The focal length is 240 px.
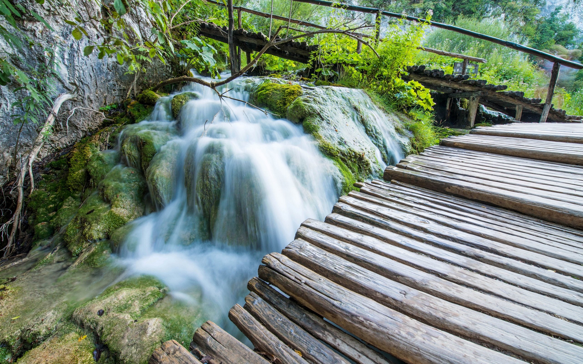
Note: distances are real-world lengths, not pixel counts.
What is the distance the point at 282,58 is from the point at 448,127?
612cm

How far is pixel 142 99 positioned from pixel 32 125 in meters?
1.65

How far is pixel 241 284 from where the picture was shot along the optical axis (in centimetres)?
246

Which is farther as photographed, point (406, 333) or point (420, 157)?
point (420, 157)

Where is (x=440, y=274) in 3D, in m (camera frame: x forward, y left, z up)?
(1.45, -0.90, -0.56)

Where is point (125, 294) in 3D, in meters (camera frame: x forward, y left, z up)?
(2.07, 1.44, -0.97)

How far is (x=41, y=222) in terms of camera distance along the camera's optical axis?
10.1 feet

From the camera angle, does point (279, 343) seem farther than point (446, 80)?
No

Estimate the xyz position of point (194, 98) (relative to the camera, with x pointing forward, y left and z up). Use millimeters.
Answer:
(4707, 1914, 1637)

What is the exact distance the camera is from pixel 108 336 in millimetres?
1732

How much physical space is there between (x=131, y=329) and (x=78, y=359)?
313 mm

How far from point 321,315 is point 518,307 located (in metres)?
1.00

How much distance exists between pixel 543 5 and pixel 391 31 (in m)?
30.4

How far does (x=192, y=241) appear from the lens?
2.88m

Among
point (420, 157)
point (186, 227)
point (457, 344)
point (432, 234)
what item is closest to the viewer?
point (457, 344)

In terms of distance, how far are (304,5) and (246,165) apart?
14147 millimetres

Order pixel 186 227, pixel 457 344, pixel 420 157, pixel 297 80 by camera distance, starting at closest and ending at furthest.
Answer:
pixel 457 344, pixel 186 227, pixel 420 157, pixel 297 80

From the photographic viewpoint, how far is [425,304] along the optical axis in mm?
1244

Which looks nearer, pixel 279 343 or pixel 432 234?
pixel 279 343

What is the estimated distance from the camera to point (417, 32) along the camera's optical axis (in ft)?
15.6

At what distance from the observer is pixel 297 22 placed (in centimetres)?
699

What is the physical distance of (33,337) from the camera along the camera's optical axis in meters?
1.76

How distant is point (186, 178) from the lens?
323 centimetres
